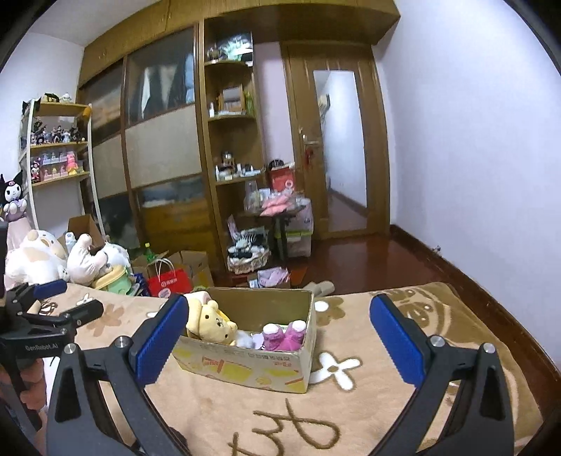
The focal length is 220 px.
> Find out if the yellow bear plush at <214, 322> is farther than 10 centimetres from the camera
yes
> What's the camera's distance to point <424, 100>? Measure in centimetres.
108.3
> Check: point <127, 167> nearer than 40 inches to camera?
no
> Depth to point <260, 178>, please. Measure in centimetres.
153.7
